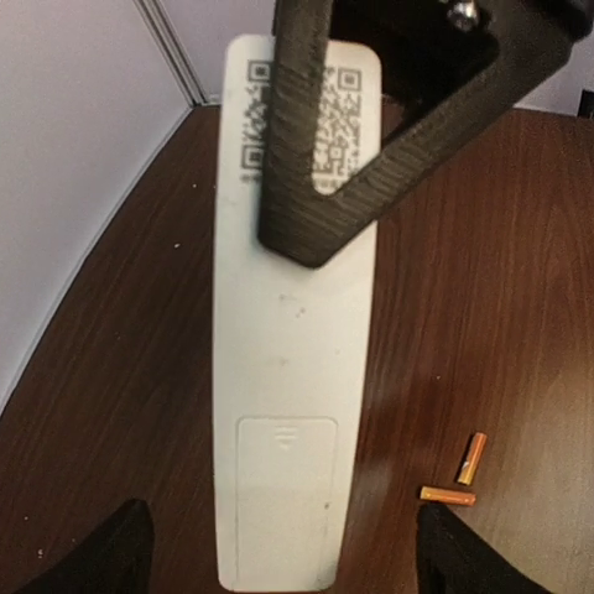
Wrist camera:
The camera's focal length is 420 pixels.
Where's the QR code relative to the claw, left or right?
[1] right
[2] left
1
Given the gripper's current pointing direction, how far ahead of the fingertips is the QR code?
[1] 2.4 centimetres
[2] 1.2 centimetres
1
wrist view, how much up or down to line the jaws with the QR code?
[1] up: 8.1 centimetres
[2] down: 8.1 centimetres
1
